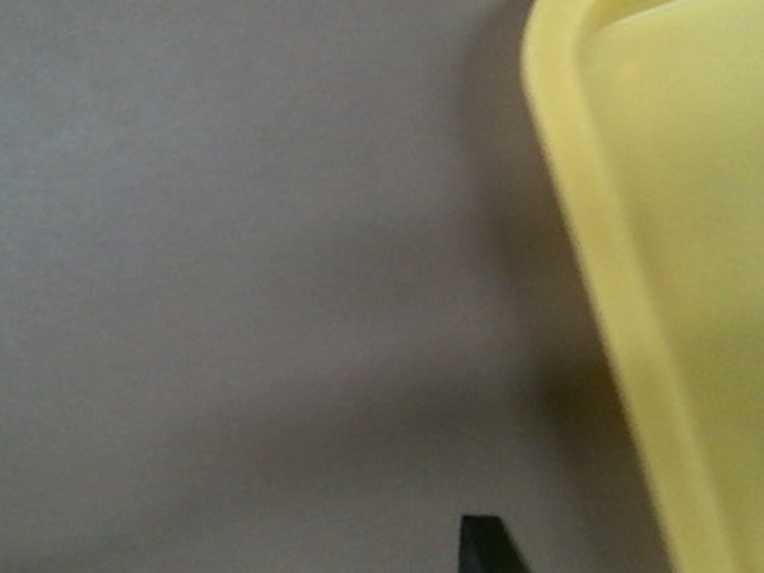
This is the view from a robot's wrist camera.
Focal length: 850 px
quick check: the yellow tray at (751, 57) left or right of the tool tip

right

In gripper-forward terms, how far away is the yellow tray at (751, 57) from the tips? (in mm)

111 millimeters

